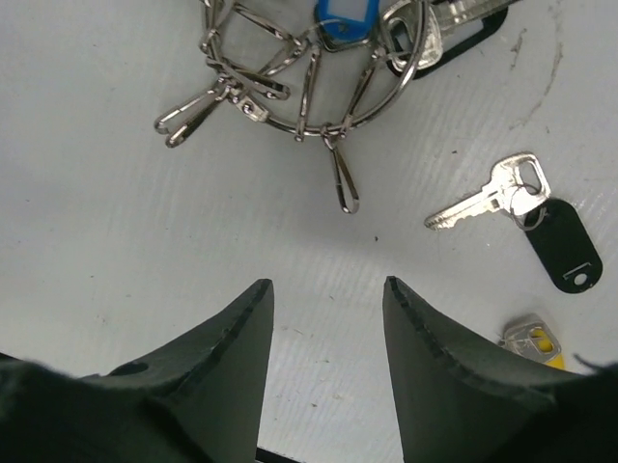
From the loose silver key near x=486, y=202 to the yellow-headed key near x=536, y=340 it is 0.073 metres.
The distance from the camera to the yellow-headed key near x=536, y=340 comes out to 0.189 metres.
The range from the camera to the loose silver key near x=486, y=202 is 0.174 metres.
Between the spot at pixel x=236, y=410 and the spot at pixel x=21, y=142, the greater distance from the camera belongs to the spot at pixel x=21, y=142.
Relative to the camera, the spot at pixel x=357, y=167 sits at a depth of 0.175 metres.
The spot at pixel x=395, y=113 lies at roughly 0.167 metres from the camera.
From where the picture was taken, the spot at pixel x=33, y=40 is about 0.173 metres away.
